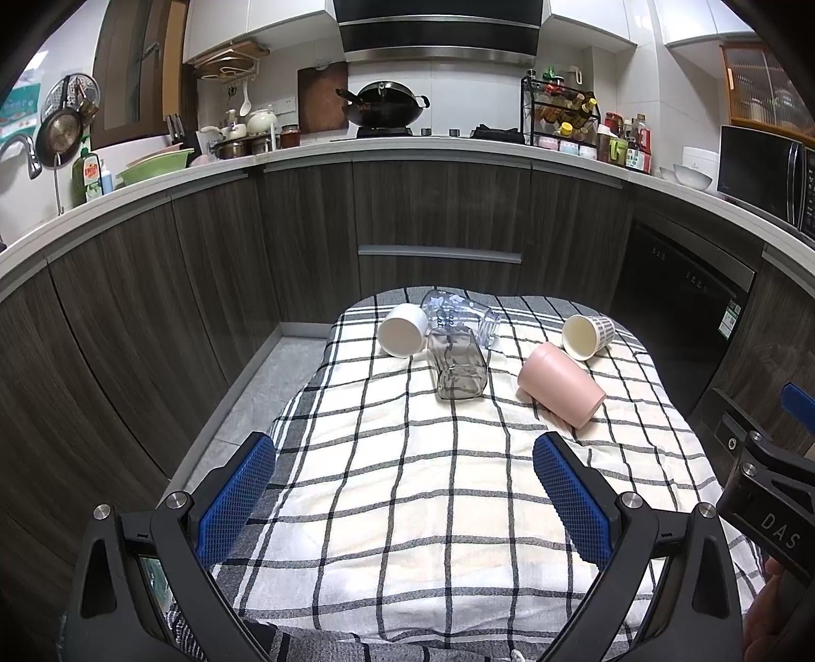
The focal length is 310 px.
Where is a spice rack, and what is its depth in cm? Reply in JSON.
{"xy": [536, 92], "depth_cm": 94.0}
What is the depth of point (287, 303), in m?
1.271
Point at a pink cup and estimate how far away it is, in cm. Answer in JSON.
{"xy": [550, 376], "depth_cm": 35.4}
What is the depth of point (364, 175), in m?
0.937
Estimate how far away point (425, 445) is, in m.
0.341
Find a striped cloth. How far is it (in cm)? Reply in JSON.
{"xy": [403, 520], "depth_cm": 26.3}
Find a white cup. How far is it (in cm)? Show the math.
Position in the image: (403, 332)
Endpoints: (396, 357), (408, 303)
Size in pixels = sqrt((408 - 396)^2 + (357 - 303)^2) = 55 px
True size ≈ 8.3 cm
Distance = focal length * true size / size in pixels = 310 * 8.3 / 55 = 46.8 cm
